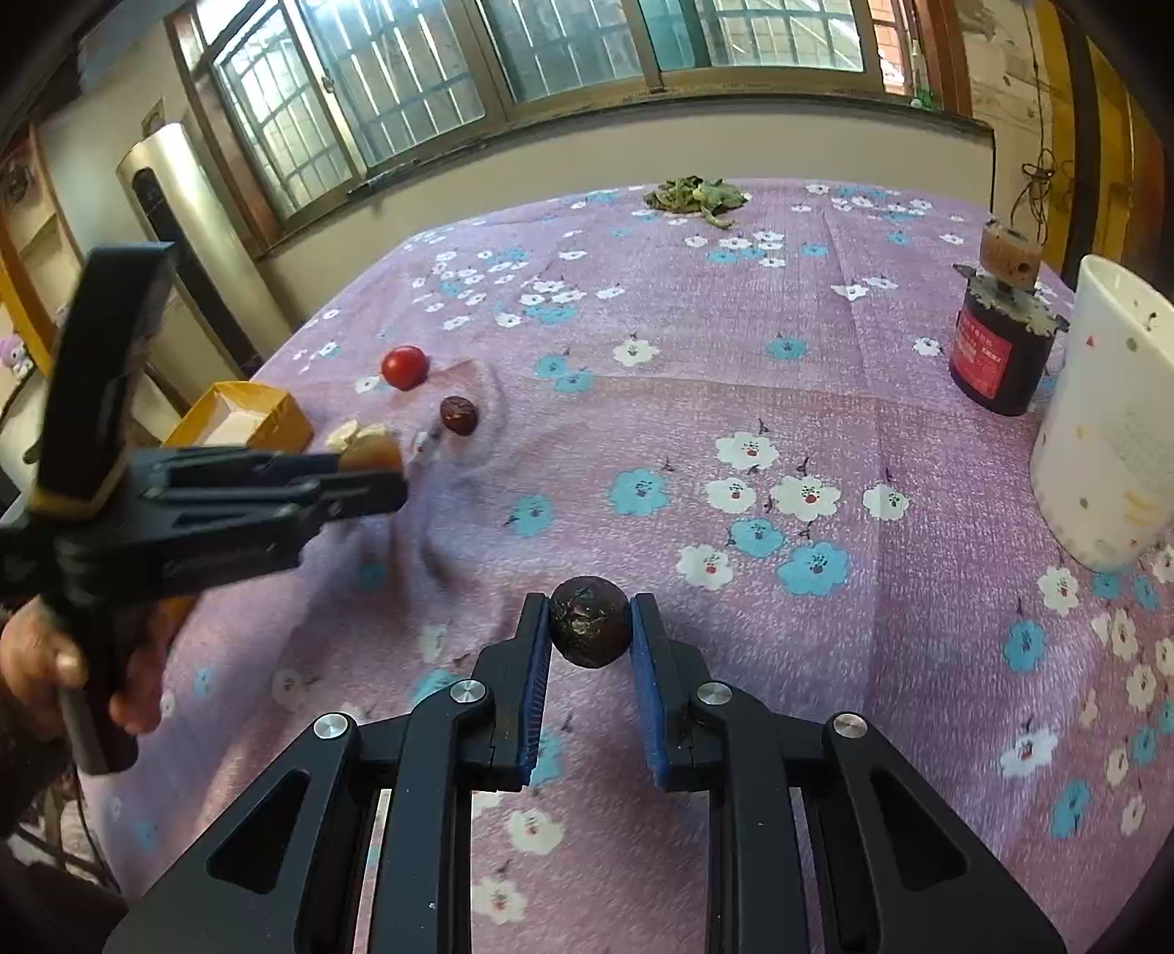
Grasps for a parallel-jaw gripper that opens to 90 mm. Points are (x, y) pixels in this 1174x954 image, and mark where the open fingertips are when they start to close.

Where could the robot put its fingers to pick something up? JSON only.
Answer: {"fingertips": [[444, 448], [476, 398]]}

